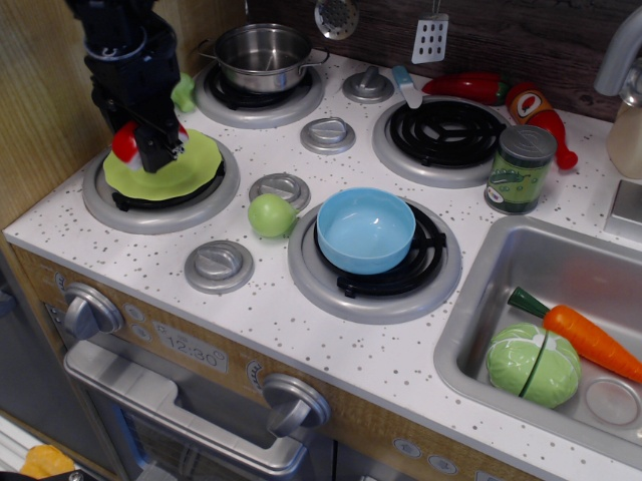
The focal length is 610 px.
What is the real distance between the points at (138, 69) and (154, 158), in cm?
6.8
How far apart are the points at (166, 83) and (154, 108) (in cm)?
2.3
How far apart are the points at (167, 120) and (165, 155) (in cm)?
5.5
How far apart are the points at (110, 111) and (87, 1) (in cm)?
11.2
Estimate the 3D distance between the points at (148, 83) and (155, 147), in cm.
4.6
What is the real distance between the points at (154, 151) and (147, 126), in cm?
1.9
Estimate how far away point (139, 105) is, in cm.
42.5
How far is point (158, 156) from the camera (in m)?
0.47
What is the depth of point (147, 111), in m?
0.42
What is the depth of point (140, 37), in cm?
39.6
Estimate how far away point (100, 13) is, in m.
0.36
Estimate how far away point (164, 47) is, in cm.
41.1
